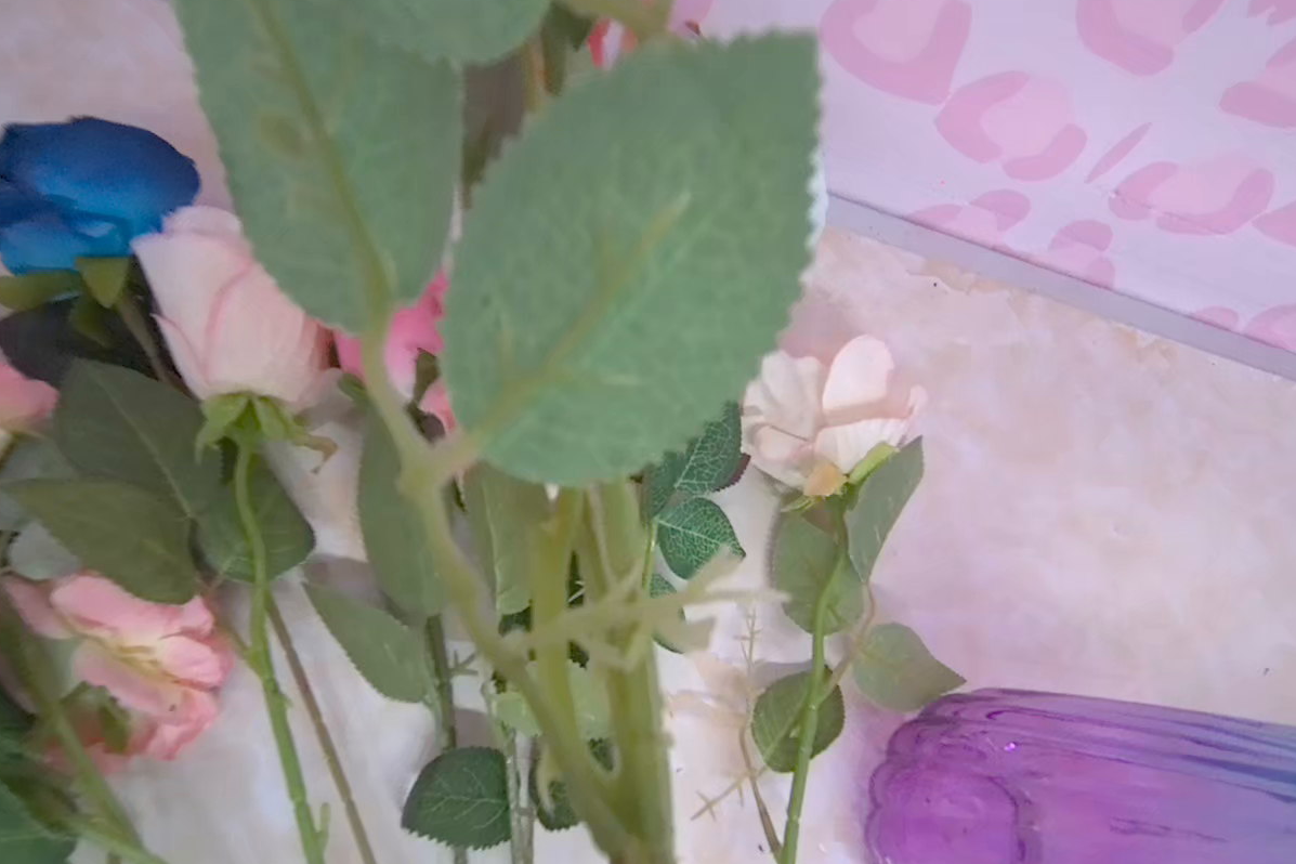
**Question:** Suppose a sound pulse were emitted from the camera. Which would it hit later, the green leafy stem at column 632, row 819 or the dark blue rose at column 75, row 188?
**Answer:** The dark blue rose.

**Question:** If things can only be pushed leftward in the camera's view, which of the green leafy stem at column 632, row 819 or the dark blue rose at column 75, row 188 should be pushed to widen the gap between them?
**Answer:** The dark blue rose.

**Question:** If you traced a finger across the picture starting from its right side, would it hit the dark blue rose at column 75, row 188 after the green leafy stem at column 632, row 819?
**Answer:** Yes.

